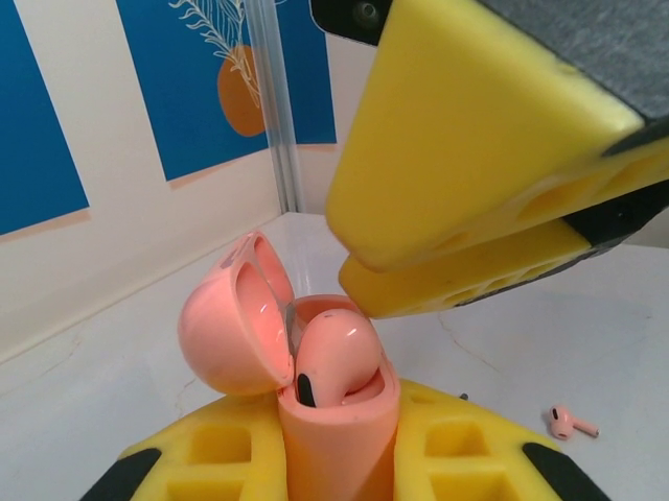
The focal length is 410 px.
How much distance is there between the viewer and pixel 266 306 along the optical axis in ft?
0.265

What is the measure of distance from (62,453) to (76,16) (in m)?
0.500

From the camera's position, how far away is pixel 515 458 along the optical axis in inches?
2.29

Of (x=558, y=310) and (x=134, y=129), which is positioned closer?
(x=558, y=310)

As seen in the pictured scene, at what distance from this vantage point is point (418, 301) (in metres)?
0.098

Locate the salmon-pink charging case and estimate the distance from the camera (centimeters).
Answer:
(340, 438), 6.1 centimeters

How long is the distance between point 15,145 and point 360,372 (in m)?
0.563

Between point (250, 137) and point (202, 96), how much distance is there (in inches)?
4.95

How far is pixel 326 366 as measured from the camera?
0.068m

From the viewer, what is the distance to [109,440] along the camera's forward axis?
33.1cm

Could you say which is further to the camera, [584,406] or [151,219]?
[151,219]

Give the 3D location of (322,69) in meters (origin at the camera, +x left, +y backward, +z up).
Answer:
(0.023, -0.746, 0.329)

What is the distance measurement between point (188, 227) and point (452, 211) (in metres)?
0.684

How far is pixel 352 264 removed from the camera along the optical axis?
0.103 meters

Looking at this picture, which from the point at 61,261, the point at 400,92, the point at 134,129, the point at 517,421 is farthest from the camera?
the point at 134,129

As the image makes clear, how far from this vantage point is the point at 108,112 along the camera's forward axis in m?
0.552

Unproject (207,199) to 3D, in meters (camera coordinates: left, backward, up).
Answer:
(0.222, -0.714, 0.087)

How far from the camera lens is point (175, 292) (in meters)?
0.565
